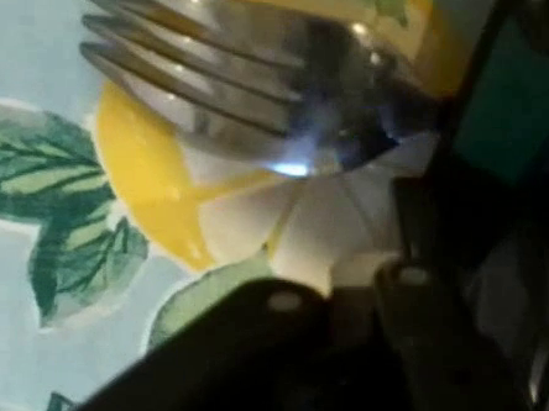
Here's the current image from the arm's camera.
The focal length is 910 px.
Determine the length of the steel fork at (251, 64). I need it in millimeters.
66 millimeters
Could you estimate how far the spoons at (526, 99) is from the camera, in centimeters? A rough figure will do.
15 centimeters
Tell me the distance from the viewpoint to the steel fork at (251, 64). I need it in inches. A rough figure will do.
6 inches
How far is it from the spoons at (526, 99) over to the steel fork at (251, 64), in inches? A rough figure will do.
2 inches
